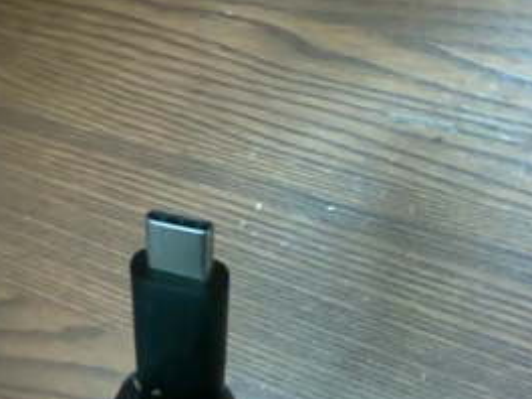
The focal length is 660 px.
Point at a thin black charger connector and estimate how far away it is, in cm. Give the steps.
Pixel: (180, 277)
Endpoints: (134, 312), (226, 312)
Size in pixels = 226 − 134 = 92 px
Real size ≈ 1.2 cm
Distance from the camera = focal length × real size / size in pixels = 660 × 1.2 / 92 = 8.6 cm
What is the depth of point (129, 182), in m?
0.313
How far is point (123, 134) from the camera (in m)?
0.314
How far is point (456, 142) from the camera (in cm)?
26.3
